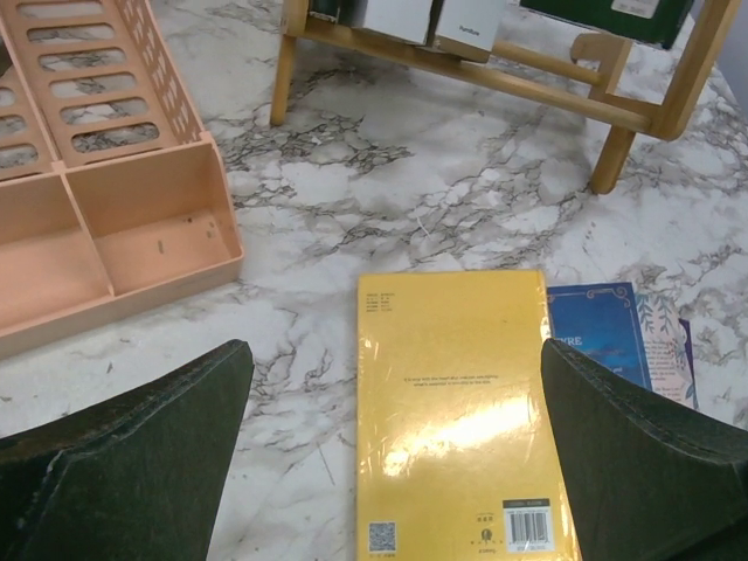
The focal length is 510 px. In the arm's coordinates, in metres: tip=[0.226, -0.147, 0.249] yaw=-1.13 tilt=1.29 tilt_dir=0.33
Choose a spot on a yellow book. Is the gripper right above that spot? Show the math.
Yellow book: pixel (461, 491)
Spot straight below the gripper: (284, 435)
Offset right in the image ~ 0.117 m
Offset up in the image ~ -0.038 m
Image right, in the arm's axes = (cos(yaw), sin(yaw)) = (cos(-1.13), sin(-1.13)) = (0.427, -0.904)
Image up, in the arm's axes = (-sin(yaw), cos(yaw)) = (0.904, 0.427)
Move = offset right * image right + offset up * image up = 0.117 * (0.427, -0.904) + (-0.038) * (0.904, 0.427) = (0.016, -0.122) m
Target = tip + move = (0.226, -0.147) + (0.016, -0.122) = (0.242, -0.269) m
Distance to move = sqrt(0.016**2 + (-0.122)**2) = 0.123 m
Lined up (within 0.02 m)? 0.123 >= 0.02, so no
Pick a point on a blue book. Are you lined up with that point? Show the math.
Blue book: pixel (591, 309)
Spot straight below the gripper: (284, 435)
Offset right in the image ~ 0.225 m
Offset up in the image ~ 0.099 m
Image right, in the arm's axes = (cos(yaw), sin(yaw)) = (cos(-1.13), sin(-1.13)) = (0.427, -0.904)
Image up, in the arm's axes = (-sin(yaw), cos(yaw)) = (0.904, 0.427)
Move = offset right * image right + offset up * image up = 0.225 * (0.427, -0.904) + 0.099 * (0.904, 0.427) = (0.186, -0.161) m
Target = tip + move = (0.226, -0.147) + (0.186, -0.161) = (0.412, -0.308) m
Distance to move = sqrt(0.186**2 + (-0.161)**2) = 0.246 m
Lined up (within 0.02 m)? 0.246 >= 0.02, so no
